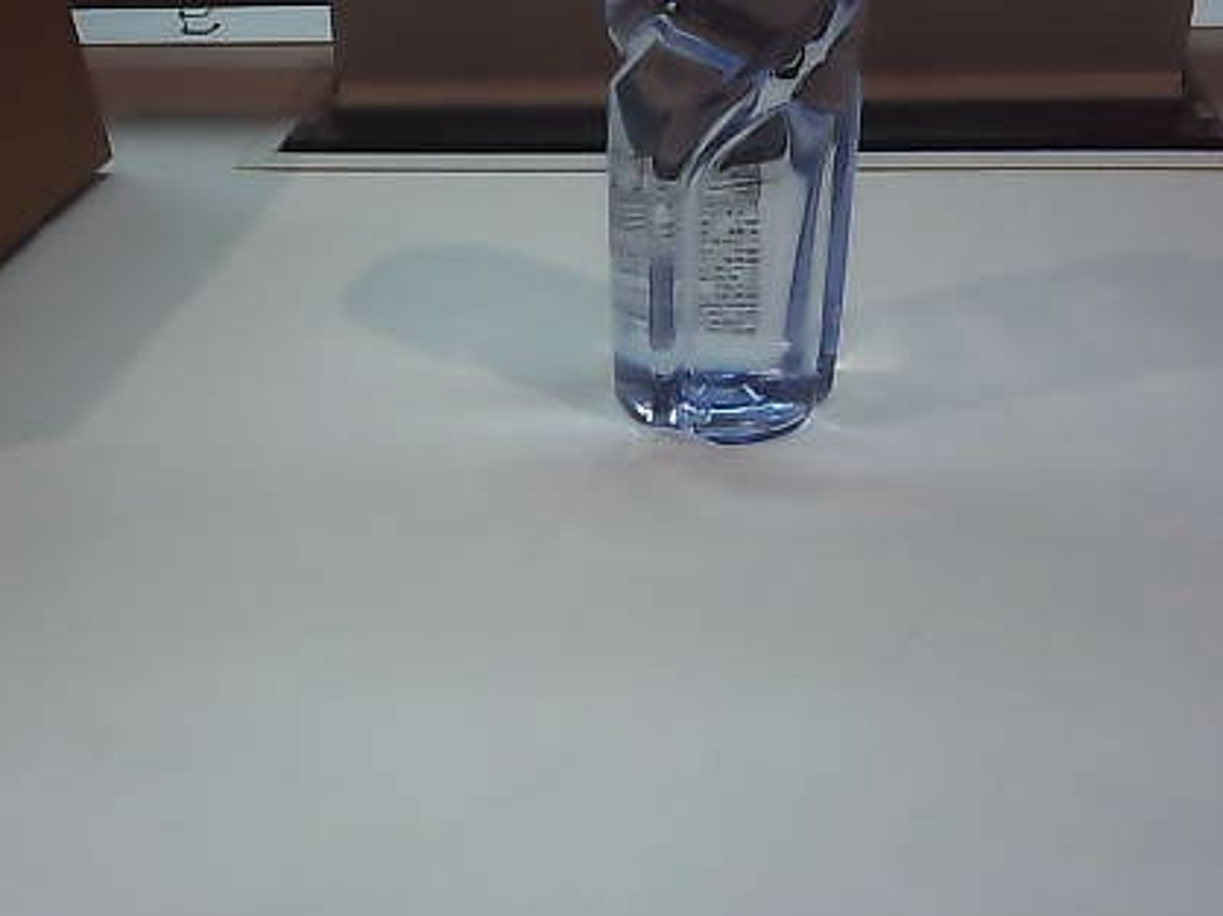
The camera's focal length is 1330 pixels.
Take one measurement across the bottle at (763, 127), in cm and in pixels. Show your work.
Physical span ≈ 6.0 cm
Endpoints: (610, 127), (858, 127)
Span in pixels = 858 - 610 = 248 px
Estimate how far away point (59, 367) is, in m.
0.423
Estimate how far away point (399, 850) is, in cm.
25.9
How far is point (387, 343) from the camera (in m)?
0.422
